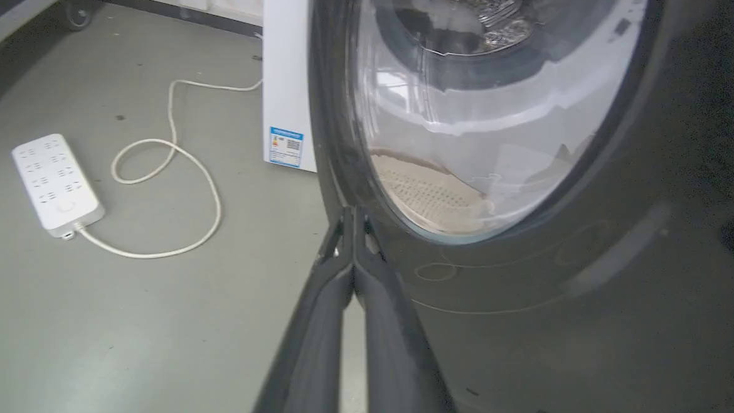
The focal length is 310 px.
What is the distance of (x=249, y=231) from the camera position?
62.1 cm

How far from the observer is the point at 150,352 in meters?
0.48

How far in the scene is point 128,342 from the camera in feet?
1.56

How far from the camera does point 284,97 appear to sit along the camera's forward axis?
54.0 cm

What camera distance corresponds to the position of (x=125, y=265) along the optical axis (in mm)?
534

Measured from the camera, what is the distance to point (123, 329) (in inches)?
19.05

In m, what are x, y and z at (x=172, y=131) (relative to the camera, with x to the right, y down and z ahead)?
(-0.471, -0.180, 0.712)

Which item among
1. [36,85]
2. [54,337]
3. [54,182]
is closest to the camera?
[54,337]

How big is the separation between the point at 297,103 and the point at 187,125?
1.194 ft

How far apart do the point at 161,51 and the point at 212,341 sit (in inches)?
33.45

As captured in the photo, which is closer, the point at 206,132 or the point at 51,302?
the point at 51,302

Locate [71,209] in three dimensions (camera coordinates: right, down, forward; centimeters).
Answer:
(-54.6, 0.7, 53.1)

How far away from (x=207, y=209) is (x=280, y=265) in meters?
0.20

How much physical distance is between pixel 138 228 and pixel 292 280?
314 millimetres

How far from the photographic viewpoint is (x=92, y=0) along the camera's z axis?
91.4 cm

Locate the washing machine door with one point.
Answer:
[586,329]

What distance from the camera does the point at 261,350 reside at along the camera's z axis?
20.36 inches

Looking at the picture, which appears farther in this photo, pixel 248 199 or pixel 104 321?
pixel 248 199
